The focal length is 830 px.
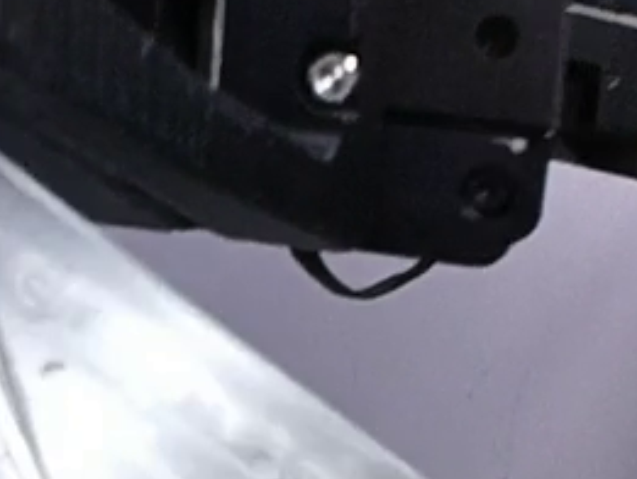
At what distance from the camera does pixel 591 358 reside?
67.6 cm

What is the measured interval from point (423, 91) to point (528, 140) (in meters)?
0.018

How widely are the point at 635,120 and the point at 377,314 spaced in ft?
1.727

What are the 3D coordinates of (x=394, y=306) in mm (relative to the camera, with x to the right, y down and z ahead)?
(67, 59, 733)

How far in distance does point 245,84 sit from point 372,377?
26.55 inches

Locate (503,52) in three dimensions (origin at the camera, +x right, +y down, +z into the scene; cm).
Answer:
(2.6, -2.6, 11.1)

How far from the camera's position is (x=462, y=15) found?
109 millimetres

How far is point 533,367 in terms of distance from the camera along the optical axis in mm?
698

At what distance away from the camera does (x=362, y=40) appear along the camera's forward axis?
0.101 meters

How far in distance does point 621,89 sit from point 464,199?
0.418 feet

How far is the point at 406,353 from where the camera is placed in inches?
29.08

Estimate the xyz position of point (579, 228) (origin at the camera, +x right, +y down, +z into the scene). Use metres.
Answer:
(0.212, -0.011, 0.657)

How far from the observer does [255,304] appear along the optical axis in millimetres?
784

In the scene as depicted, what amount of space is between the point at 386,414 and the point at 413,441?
0.036 meters

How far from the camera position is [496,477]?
2.402 ft

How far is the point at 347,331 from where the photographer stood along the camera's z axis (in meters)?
0.756

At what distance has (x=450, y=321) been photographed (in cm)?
71.6
